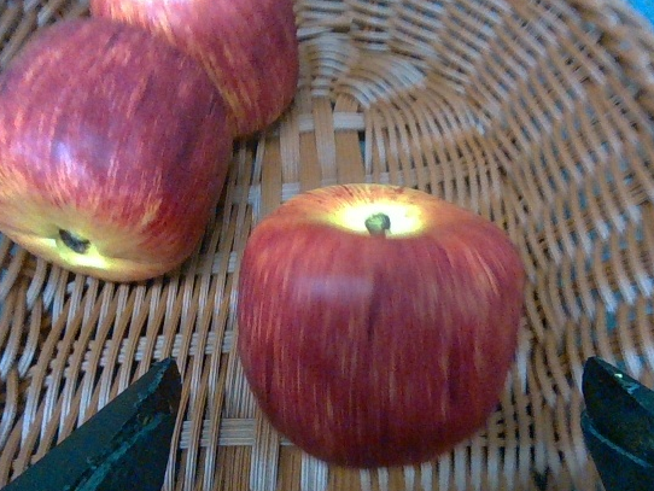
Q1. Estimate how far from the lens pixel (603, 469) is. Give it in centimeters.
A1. About 9.0 cm

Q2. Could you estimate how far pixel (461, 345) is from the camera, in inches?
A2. About 3.7 in

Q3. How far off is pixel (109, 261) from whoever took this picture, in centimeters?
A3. About 14.0 cm

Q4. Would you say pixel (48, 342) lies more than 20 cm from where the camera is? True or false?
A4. False

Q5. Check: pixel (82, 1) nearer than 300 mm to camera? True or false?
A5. True

